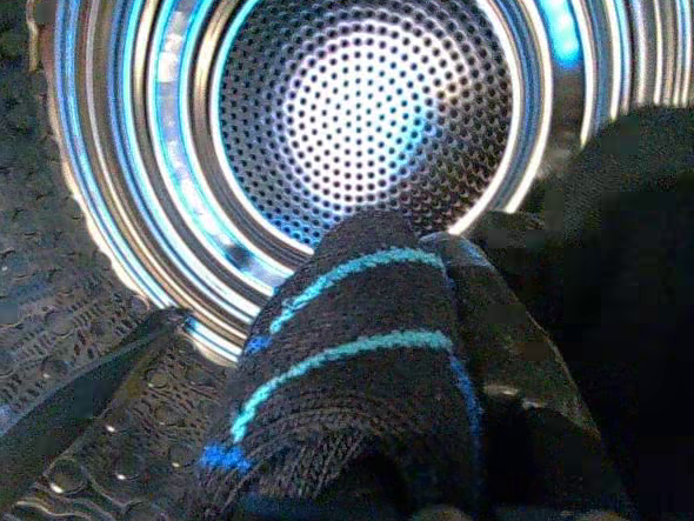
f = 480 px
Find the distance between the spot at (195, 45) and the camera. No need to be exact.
478mm

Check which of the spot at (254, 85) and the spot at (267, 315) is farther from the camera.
the spot at (254, 85)

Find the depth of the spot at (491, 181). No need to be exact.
473mm

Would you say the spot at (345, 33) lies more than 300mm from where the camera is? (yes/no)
yes

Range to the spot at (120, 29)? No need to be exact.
445mm

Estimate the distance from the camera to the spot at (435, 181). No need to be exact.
485mm

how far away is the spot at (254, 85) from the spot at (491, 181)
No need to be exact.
266mm

